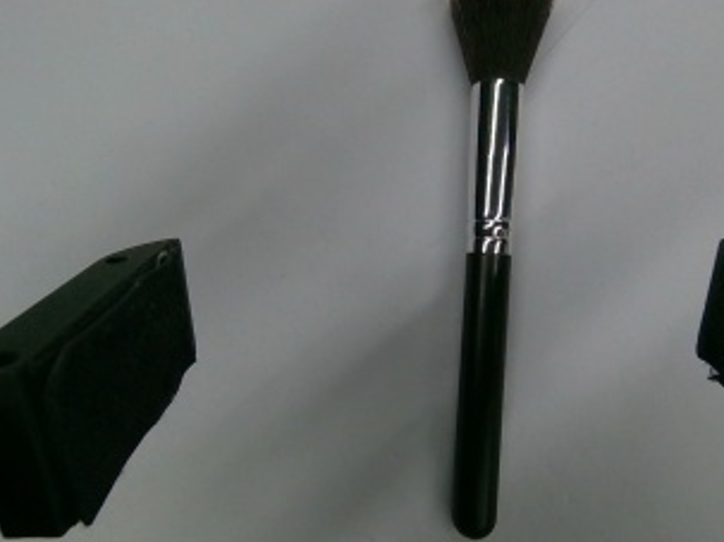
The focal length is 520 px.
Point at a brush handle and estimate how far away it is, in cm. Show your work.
Pixel: (486, 290)
Opposite edges: (460, 394), (501, 397)
Span in pixels = √((501 - 460)² + (397 - 394)²) = 41 px
Real span ≈ 1.0 cm
Distance from the camera = focal length · real span / span in pixels = 520 · 1.0 / 41 = 12.7 cm
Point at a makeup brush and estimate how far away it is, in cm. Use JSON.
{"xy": [500, 1], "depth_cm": 13.4}
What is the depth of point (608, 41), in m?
0.144
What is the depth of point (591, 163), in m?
0.143
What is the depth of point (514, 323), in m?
0.140
